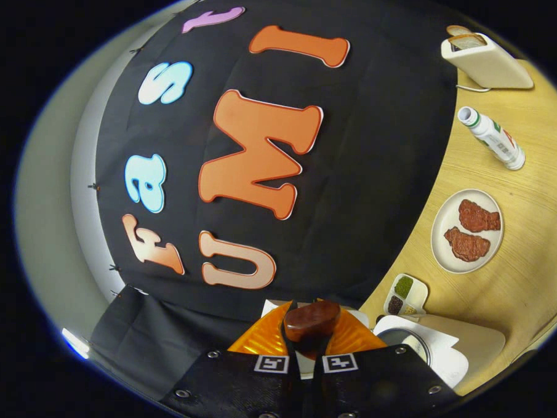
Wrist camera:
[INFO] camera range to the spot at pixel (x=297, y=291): 694 millimetres
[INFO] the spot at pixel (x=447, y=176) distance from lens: 366 millimetres
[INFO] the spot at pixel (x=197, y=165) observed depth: 535 millimetres
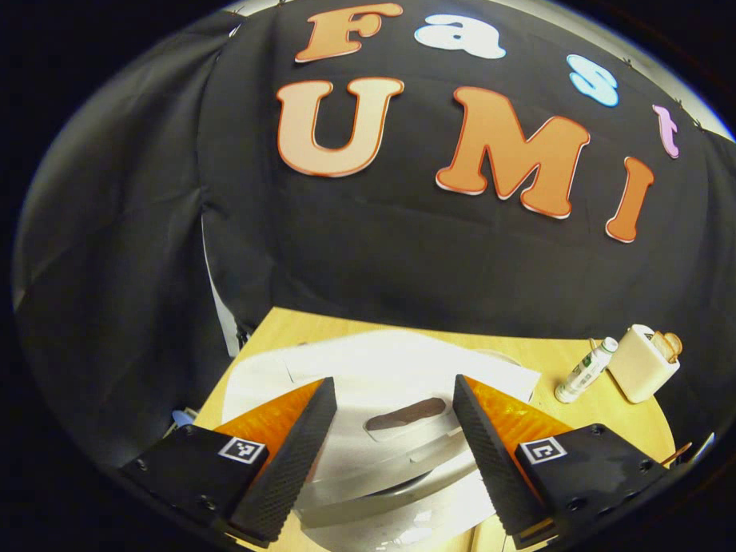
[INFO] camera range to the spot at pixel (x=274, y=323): 584 millimetres
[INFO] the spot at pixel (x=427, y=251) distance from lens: 585 millimetres
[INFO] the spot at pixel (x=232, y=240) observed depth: 695 millimetres
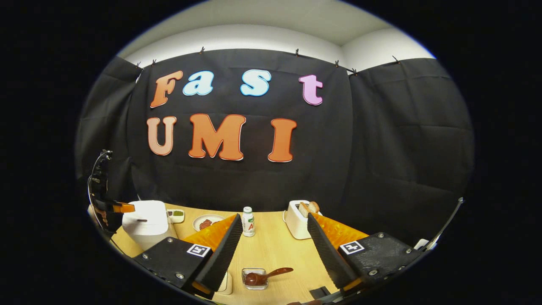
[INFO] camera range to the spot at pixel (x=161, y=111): 643 millimetres
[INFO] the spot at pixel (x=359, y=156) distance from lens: 834 millimetres
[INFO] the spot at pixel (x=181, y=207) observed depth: 682 millimetres
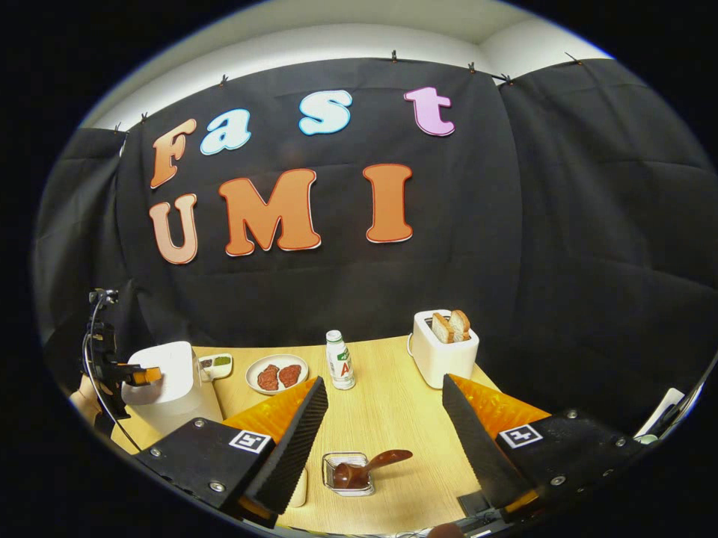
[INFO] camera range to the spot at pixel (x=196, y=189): 685 millimetres
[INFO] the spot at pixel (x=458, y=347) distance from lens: 434 millimetres
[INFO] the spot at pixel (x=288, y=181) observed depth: 702 millimetres
